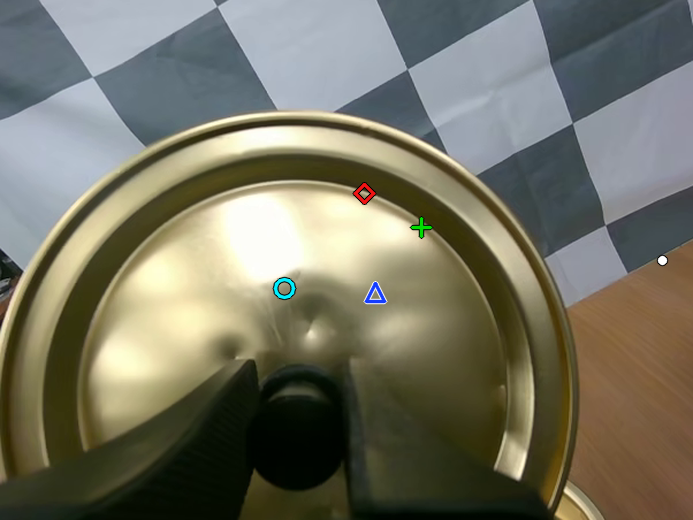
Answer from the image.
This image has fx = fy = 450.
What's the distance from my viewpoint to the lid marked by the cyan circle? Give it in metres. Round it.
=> It's 0.14 meters away.
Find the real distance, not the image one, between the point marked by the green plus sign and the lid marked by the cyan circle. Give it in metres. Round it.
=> 0.05 meters
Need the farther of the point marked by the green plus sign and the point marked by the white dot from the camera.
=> The point marked by the white dot is farther.
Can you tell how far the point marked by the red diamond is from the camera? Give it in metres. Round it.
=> 0.15 meters from the camera.
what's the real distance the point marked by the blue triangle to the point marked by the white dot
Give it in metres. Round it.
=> That's roughly 0.64 meters.
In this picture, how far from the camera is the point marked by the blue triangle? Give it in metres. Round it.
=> Roughly 0.15 meters.
